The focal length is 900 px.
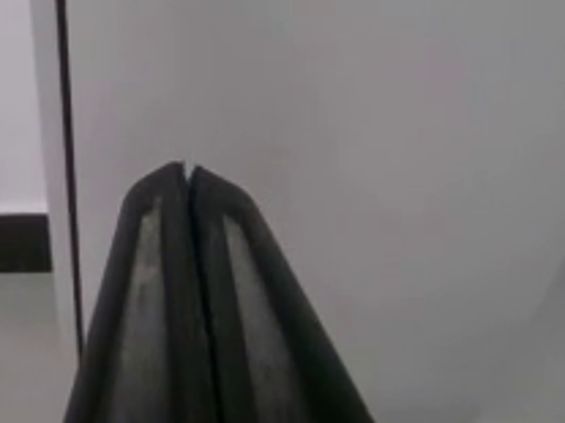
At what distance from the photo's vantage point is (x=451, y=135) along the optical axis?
1.136 ft

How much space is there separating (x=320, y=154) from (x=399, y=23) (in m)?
0.059

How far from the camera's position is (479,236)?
391mm

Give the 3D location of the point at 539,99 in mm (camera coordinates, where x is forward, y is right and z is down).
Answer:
(342, 89, -40)

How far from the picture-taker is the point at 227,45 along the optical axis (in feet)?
0.981

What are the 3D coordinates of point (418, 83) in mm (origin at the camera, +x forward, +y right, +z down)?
(327, 45, -45)

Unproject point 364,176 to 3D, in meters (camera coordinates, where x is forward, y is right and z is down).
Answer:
(0.354, 0.029, -0.013)

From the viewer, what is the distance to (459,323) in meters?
0.434

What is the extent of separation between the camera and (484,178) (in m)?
0.366

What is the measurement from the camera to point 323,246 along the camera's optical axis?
1.242ft

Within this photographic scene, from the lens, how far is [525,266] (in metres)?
0.411

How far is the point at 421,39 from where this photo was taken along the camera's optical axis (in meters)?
0.313

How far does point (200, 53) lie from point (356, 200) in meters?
0.098

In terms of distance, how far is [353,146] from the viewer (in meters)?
0.342
